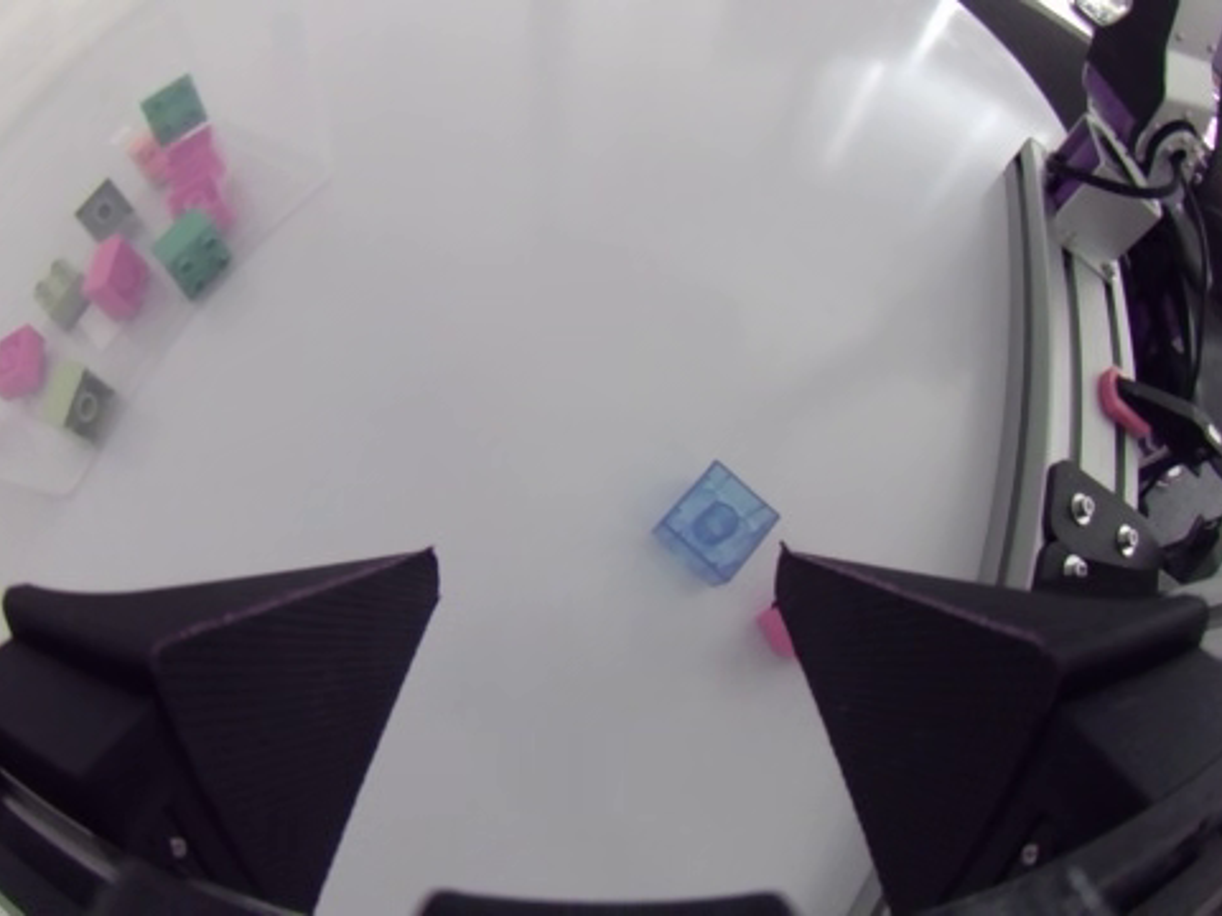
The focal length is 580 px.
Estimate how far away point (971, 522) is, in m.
0.226
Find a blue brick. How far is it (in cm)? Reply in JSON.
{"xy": [716, 525], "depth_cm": 19.5}
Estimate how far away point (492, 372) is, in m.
0.232
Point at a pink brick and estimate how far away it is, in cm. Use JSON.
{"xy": [115, 276], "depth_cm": 21.0}
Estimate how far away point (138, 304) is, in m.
0.228
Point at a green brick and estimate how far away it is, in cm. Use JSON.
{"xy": [189, 250], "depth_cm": 20.9}
